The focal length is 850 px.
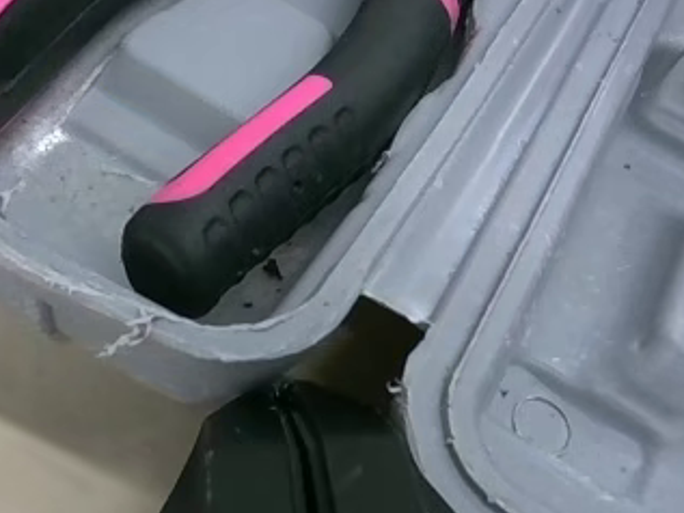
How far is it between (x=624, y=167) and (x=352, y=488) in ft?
0.248

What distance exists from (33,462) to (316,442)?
37 millimetres

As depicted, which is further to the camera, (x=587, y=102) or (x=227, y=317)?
(x=587, y=102)

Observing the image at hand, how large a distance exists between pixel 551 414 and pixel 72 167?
0.217ft

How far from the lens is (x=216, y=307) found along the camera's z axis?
0.097 metres

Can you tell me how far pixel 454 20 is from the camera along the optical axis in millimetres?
122

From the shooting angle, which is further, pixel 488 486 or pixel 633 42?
pixel 633 42

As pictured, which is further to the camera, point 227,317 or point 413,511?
point 227,317

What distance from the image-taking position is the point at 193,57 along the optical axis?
0.385 ft

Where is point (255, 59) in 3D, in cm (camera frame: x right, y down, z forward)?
(-1.2, -2.7, 11.9)

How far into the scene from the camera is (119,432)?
0.318 feet

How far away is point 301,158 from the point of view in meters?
0.097

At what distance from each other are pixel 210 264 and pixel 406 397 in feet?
0.079

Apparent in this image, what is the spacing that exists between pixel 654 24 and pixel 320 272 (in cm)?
7.3

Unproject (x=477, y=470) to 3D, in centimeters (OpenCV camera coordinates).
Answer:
(1.3, 2.0, 8.0)

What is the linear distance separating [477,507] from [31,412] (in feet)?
0.173

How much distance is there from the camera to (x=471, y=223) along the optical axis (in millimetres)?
101

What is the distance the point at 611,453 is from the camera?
101 mm

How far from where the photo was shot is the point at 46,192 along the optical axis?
0.103 meters

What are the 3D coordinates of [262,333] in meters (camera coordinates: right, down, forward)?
(-0.008, 0.008, 0.082)

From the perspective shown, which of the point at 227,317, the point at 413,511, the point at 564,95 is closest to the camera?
the point at 413,511

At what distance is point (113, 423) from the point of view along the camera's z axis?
0.097 meters

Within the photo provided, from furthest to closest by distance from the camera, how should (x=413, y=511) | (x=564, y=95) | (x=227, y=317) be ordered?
(x=564, y=95)
(x=227, y=317)
(x=413, y=511)
